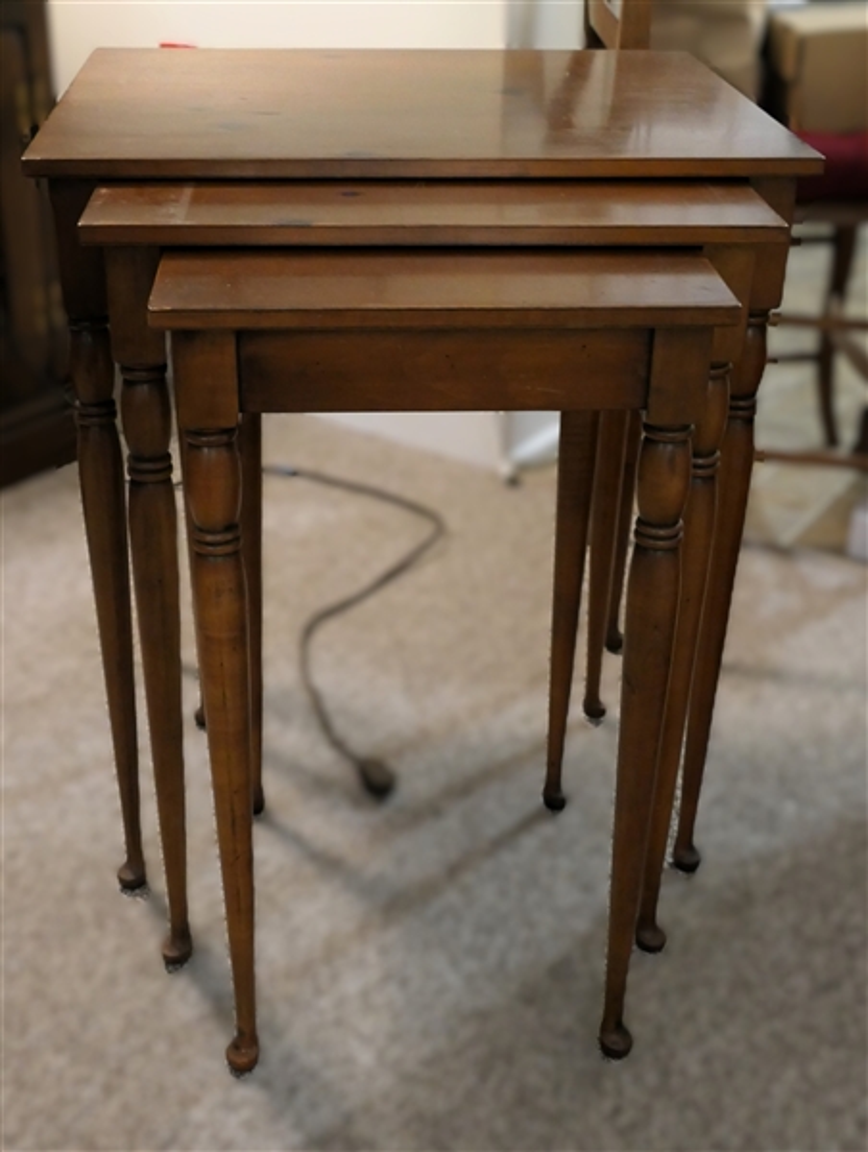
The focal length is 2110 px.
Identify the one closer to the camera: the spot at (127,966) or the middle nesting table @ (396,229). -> the middle nesting table @ (396,229)
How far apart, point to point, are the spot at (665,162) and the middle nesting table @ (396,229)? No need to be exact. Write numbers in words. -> twenty-one centimetres
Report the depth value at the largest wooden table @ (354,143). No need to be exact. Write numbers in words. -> one hundred forty-six centimetres
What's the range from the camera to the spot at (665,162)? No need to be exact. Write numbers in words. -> one hundred forty-four centimetres
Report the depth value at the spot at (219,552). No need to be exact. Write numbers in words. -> one hundred thirty-seven centimetres
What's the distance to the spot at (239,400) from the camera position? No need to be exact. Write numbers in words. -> one hundred thirty-three centimetres
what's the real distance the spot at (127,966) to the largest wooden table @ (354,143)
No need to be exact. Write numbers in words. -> sixty-eight centimetres
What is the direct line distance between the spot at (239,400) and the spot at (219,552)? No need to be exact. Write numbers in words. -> eleven centimetres
